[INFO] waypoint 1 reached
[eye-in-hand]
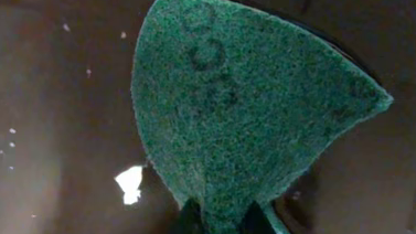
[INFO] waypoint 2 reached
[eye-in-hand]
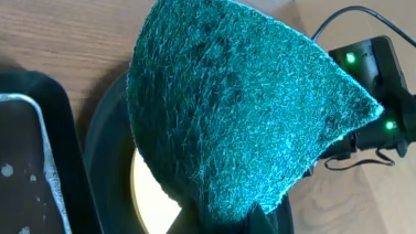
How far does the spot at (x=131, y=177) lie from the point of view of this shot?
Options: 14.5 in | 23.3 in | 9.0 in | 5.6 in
14.5 in
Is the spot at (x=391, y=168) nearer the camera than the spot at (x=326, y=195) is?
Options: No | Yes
No
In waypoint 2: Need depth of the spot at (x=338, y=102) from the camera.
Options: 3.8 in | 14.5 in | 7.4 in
3.8 in
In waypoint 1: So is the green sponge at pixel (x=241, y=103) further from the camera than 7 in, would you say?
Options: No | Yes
No
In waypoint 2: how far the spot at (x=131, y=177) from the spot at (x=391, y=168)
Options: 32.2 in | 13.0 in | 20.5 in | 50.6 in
32.2 in
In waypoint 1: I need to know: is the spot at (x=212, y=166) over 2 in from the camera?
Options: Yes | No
Yes
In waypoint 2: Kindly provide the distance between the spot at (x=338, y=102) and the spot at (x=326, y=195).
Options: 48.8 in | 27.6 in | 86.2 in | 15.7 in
27.6 in
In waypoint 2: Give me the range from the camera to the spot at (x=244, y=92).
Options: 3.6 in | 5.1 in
3.6 in
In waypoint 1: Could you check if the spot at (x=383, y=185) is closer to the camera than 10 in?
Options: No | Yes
Yes
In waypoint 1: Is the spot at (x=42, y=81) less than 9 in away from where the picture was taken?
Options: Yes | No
Yes
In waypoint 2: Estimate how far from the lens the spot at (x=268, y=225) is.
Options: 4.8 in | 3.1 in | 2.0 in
3.1 in
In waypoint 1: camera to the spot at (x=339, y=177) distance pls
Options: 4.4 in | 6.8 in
4.4 in
